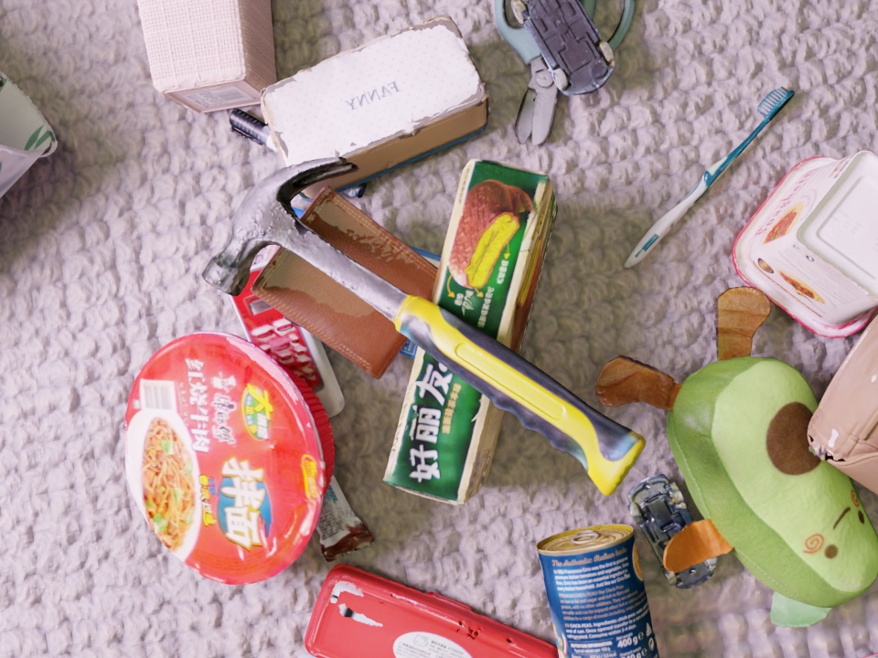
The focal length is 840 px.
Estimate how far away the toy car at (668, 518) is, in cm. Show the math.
Opposite edges: (644, 479), (699, 584)
Actual span ~ 9.2 cm
Span in pixels = sqrt((699 - 644)**2 + (584 - 479)**2) = 119 px
Depth = focal length * actual span / span in pixels = 840 * 9.2 / 119 = 64.9 cm
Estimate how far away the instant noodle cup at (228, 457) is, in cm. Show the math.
Opposite edges: (228, 334), (228, 584)
Actual span ~ 19.4 cm
Span in pixels = 584 - 334 = 250 px
Depth = focal length * actual span / span in pixels = 840 * 19.4 / 250 = 65.2 cm
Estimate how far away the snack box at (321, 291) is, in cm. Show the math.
Opposite edges: (279, 248), (403, 340)
Actual span ~ 12.6 cm
Span in pixels = sqrt((403 - 279)**2 + (340 - 248)**2) = 154 px
Depth = focal length * actual span / span in pixels = 840 * 12.6 / 154 = 68.7 cm
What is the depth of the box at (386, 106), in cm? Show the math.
Opposite edges: (277, 152), (476, 68)
Actual span ~ 17.1 cm
Span in pixels = sqrt((476 - 277)**2 + (152 - 68)**2) = 216 px
Depth = focal length * actual span / span in pixels = 840 * 17.1 / 216 = 66.5 cm
